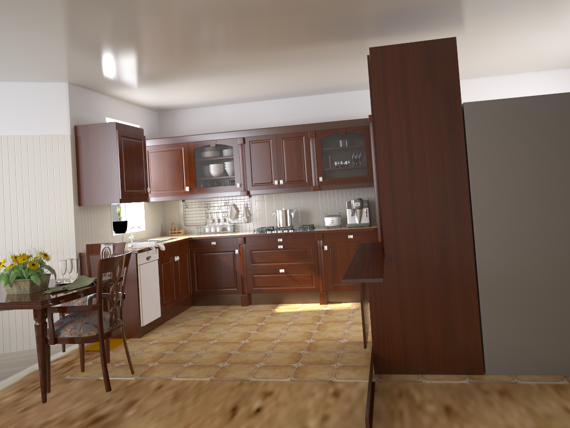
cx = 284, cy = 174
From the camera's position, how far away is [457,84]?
322 cm

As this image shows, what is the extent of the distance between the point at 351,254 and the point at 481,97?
2.38 metres

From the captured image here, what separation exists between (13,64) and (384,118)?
3.03 meters

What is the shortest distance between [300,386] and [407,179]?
151 cm

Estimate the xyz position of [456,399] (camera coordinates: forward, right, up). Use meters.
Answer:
(2.83, 0.99, -1.29)

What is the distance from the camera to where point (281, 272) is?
554 centimetres

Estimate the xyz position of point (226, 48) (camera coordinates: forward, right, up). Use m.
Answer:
(3.99, -0.47, 1.02)

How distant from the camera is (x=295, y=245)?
5.54m

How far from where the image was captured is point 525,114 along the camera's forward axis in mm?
3131

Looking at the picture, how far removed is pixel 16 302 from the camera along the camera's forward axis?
264 centimetres

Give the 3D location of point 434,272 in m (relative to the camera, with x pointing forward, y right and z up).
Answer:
(3.21, 0.98, -0.64)

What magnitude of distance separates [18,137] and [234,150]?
227 centimetres

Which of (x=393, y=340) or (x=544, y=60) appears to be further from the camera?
(x=544, y=60)

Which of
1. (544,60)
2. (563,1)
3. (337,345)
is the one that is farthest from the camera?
(544,60)

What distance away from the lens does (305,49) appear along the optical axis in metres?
4.17

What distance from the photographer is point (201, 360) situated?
3.79m

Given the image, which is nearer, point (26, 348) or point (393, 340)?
point (393, 340)

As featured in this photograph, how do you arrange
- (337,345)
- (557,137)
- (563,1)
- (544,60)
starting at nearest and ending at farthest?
1. (557,137)
2. (563,1)
3. (337,345)
4. (544,60)

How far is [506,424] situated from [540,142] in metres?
1.67

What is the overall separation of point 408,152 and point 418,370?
142cm

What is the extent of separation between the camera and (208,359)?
12.5 ft

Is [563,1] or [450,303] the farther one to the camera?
[563,1]

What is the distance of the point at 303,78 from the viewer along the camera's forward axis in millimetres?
5187
